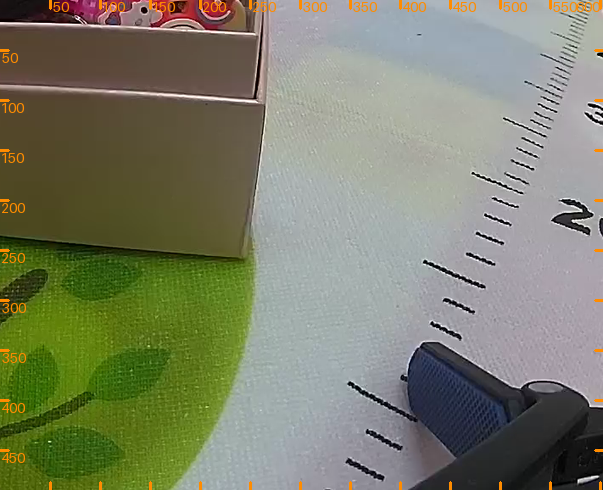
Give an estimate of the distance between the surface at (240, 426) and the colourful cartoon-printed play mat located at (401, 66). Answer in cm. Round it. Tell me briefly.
Roughly 19 cm in a straight line.
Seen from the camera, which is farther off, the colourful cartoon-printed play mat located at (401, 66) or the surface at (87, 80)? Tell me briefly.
Looks like the colourful cartoon-printed play mat located at (401, 66).
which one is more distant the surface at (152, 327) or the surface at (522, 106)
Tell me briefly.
The surface at (522, 106) is further.
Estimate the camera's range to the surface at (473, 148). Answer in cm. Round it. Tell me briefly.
Around 24 cm.
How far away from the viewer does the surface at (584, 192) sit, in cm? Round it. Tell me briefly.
Roughly 22 cm from the viewpoint.
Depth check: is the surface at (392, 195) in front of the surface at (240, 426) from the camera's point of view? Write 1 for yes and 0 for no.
0
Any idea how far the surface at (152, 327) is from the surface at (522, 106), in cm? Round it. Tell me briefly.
~20 cm
